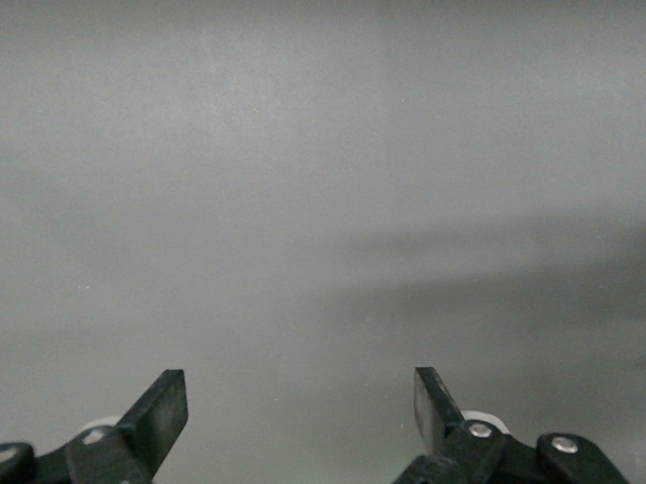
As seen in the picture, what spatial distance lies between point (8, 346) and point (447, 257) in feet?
2.08

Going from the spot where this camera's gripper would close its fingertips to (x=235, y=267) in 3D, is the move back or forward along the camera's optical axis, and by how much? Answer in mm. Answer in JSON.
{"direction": "forward", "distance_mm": 364}

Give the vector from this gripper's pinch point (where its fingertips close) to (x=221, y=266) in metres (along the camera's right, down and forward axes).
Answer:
(-0.131, -0.035, 0.364)

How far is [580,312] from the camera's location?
543mm

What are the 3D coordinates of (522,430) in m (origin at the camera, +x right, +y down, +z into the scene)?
(0.298, 0.279, 0.588)

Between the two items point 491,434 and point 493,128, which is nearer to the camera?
point 491,434

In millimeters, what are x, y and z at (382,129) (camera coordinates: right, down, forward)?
(69, -145, 486)

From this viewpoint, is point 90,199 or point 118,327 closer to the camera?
point 90,199

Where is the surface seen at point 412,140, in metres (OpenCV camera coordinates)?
(0.108, -0.132, 0.489)

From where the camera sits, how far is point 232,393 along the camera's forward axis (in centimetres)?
57.5

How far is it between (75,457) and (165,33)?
0.49 meters

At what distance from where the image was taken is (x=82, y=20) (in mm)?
457

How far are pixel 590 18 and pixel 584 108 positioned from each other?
100 mm

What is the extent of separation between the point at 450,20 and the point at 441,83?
0.228 ft

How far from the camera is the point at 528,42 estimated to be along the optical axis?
46.2cm

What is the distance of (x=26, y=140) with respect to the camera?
0.49 metres

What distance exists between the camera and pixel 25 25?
1.506ft

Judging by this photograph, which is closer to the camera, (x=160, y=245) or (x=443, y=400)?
(x=443, y=400)

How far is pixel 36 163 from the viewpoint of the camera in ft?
1.63

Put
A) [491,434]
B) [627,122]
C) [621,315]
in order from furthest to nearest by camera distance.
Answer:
[621,315]
[627,122]
[491,434]

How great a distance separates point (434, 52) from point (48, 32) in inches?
18.06

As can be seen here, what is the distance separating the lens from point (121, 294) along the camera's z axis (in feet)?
1.76

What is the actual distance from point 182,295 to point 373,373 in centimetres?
29.3

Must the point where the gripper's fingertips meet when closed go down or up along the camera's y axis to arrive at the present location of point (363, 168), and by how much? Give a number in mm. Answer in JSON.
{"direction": "up", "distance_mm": 161}

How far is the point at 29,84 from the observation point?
47.4cm

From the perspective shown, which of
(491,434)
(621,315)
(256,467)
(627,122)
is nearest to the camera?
(491,434)

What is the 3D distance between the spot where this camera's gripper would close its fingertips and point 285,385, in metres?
0.43
